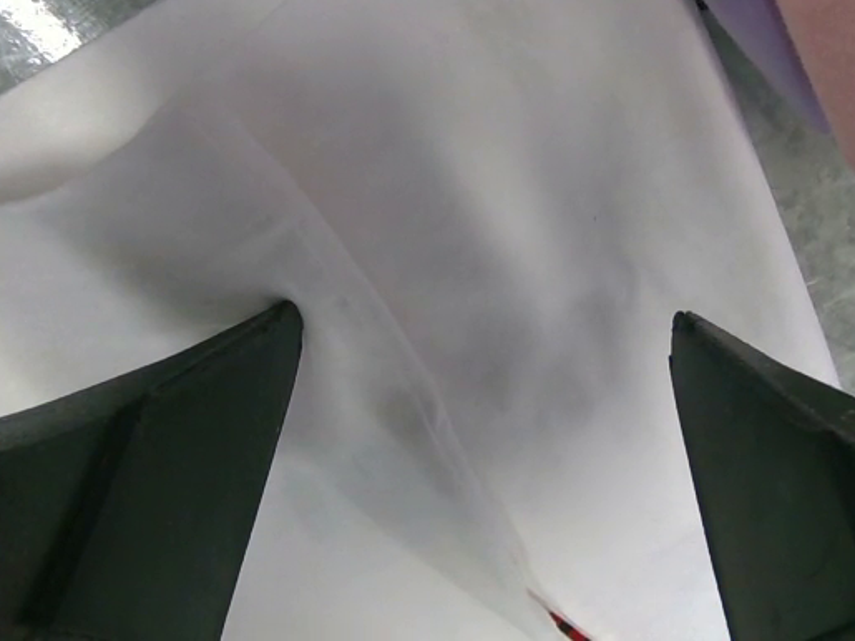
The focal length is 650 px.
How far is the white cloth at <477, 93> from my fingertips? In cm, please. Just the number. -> 5.2
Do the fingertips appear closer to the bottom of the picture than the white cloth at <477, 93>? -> yes
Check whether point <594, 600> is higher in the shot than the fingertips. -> no
